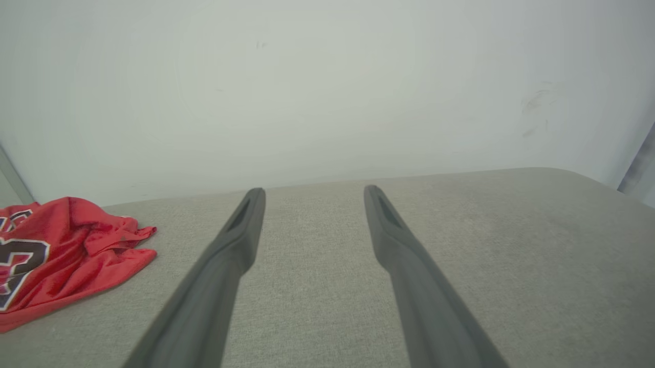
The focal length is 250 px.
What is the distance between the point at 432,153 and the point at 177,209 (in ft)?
2.07

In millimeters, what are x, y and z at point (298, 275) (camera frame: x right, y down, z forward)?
(-32, 113, 284)

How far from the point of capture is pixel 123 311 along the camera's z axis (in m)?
0.25

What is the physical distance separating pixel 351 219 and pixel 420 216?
4.12 inches

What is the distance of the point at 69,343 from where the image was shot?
217mm

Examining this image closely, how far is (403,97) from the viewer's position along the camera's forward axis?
2.047ft

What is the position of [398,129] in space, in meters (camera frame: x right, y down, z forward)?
(0.189, -0.125, 0.657)

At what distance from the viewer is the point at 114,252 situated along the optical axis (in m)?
0.31

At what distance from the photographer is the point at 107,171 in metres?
0.60

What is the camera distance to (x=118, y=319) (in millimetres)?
239

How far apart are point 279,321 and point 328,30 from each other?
550mm

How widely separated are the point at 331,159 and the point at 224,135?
0.900ft

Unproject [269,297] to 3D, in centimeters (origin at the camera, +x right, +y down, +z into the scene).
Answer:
(-6.0, 12.7, 26.0)

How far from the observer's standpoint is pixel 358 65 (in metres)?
0.58

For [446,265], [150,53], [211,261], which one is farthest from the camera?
[150,53]

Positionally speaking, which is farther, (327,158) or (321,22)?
(327,158)

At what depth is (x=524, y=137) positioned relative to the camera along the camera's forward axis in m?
0.72

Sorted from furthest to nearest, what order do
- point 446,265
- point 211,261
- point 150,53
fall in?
point 150,53 > point 446,265 > point 211,261

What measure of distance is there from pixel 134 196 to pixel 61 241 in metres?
0.41

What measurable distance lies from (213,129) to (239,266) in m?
0.59

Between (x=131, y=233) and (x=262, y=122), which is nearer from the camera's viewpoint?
(x=131, y=233)

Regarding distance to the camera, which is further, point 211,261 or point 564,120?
point 564,120

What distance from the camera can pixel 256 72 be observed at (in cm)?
55.5
